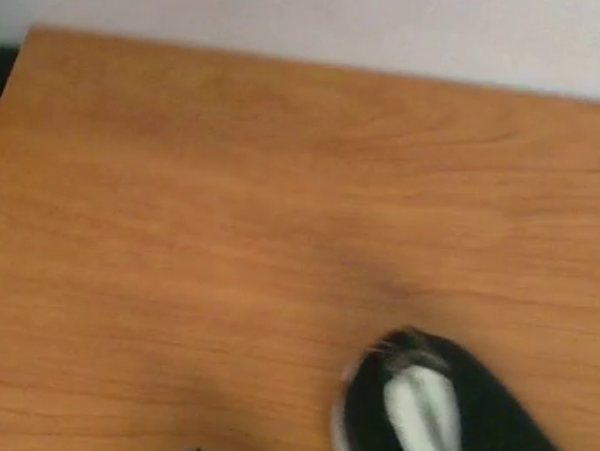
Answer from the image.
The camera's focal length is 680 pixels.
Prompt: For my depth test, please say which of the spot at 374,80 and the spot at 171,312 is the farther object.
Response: The spot at 374,80.

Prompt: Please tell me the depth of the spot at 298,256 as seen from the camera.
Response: Roughly 0.283 metres.

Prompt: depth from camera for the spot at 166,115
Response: Roughly 0.308 metres.

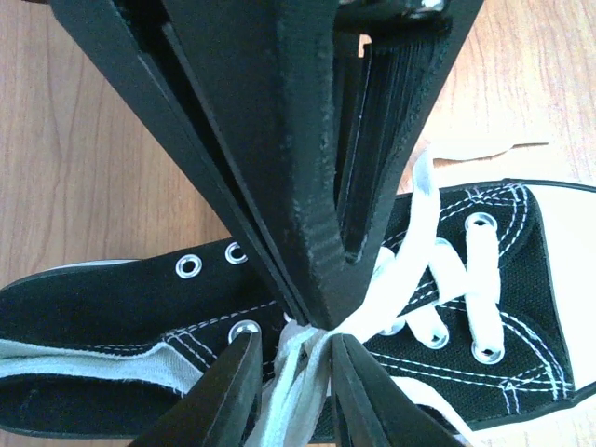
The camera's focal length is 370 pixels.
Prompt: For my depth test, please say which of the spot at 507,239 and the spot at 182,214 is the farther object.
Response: The spot at 182,214.

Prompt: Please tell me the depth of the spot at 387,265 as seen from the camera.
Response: Roughly 0.108 metres.

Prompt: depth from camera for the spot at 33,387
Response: Roughly 0.117 metres.

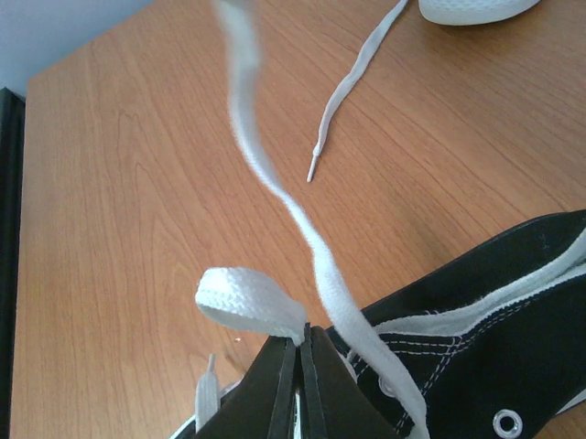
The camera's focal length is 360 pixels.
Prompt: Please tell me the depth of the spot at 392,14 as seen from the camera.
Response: Roughly 0.283 metres.

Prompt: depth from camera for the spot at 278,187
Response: Roughly 0.237 metres.

